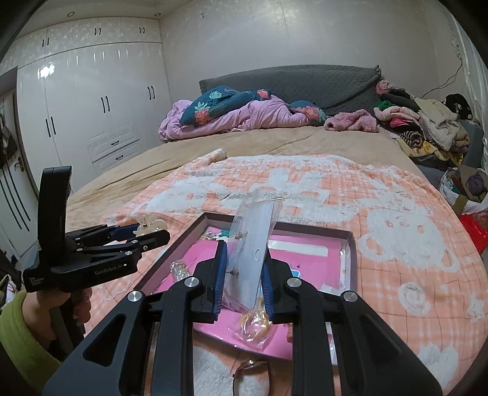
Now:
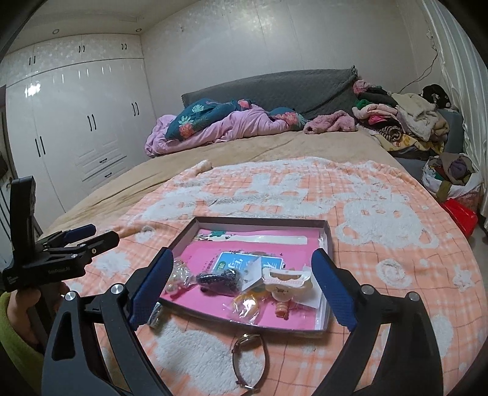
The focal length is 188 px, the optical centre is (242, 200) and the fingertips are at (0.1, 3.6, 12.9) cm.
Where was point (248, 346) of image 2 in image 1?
[252, 371]
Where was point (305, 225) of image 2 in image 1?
[327, 234]
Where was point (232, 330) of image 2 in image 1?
[235, 351]
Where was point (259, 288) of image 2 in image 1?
[270, 306]
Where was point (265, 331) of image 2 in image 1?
[273, 359]
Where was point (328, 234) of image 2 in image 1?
[353, 248]
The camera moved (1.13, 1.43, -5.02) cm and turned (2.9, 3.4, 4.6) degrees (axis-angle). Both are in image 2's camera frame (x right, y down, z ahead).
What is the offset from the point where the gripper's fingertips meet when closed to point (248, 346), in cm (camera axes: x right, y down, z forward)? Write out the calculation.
Match in image 1: (252, 371)
Lens distortion: too large to triangulate
Estimated depth ≈ 19.7 cm
Right of the camera ≈ 0.8 cm
Down from the camera ≈ 19.8 cm
From the fingertips = (right, down, depth) - fingertips = (0.8, 19.8, 19.7) - (0.1, 3.6, 12.9) = (0.7, 16.2, 6.8) cm
Between the fingers? no
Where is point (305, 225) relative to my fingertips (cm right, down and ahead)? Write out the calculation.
Match in image 1: (327, 234)
Lens distortion: too large to triangulate
Estimated depth ≈ 36.2 cm
Right of the camera ≈ 12.7 cm
Down from the camera ≈ 5.1 cm
From the fingertips = (right, down, depth) - fingertips = (12.7, 5.1, 36.2) - (0.1, 3.6, 12.9) = (12.6, 1.5, 23.3) cm
Between the fingers? no
